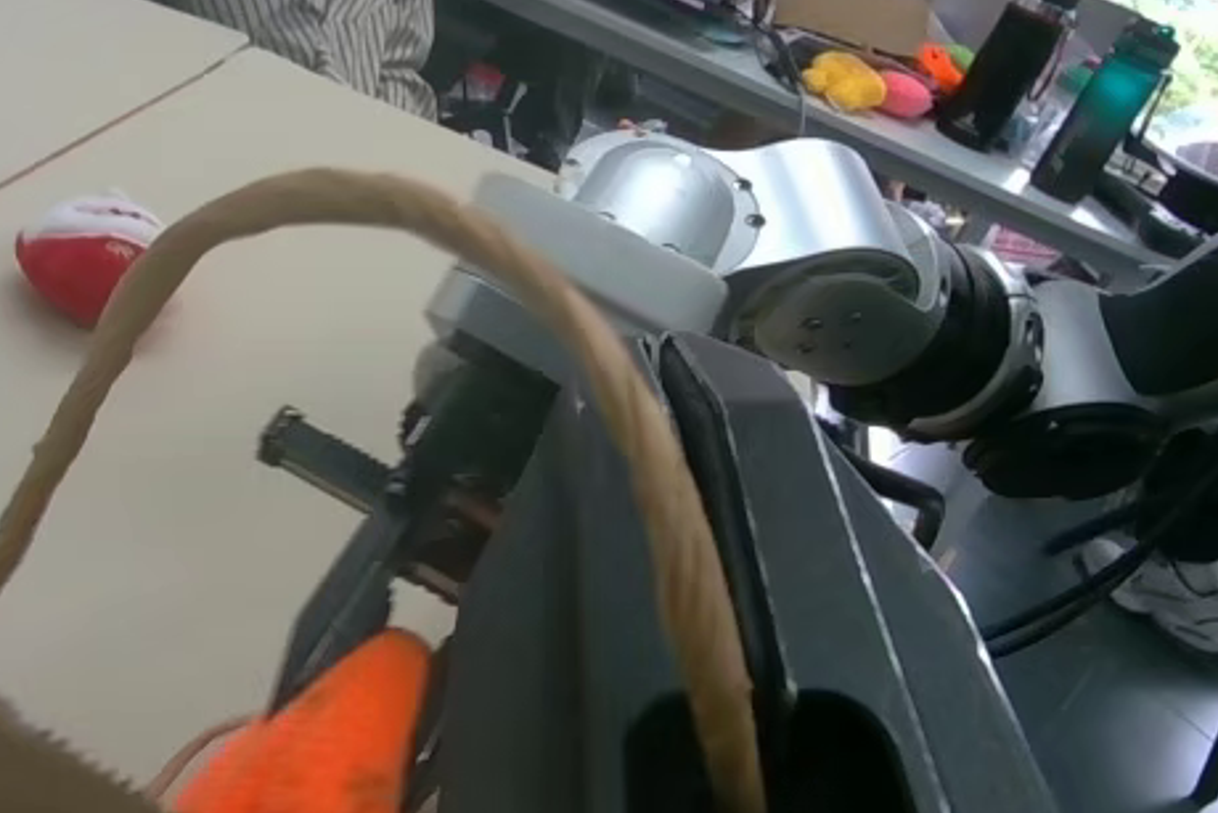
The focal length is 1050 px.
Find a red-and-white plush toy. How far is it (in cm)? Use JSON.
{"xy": [80, 247], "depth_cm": 39.4}
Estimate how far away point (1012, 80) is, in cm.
134.1
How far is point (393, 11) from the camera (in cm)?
113.6
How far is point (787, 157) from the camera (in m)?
0.307
